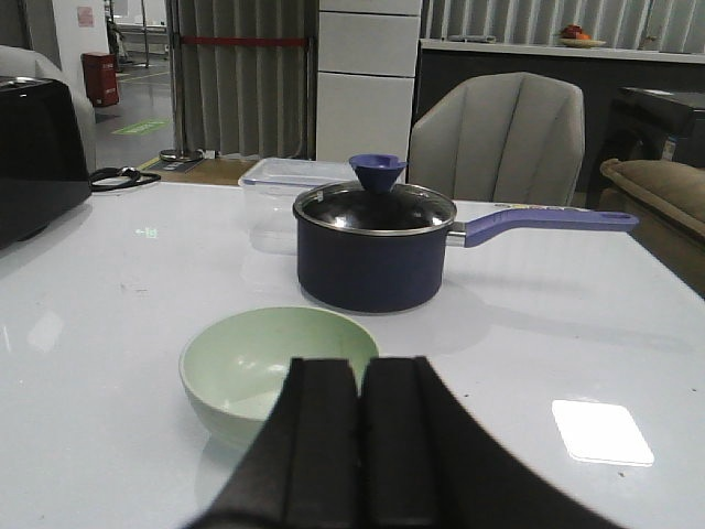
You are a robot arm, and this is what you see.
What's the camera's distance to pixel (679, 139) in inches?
About 66.4 in
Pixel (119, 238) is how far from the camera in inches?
About 27.2 in
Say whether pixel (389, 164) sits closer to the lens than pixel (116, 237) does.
Yep
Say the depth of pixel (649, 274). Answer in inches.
About 26.7 in
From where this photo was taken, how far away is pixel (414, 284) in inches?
About 21.5 in
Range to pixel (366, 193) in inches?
About 22.7 in
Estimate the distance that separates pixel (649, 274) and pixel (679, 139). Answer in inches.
About 49.4 in
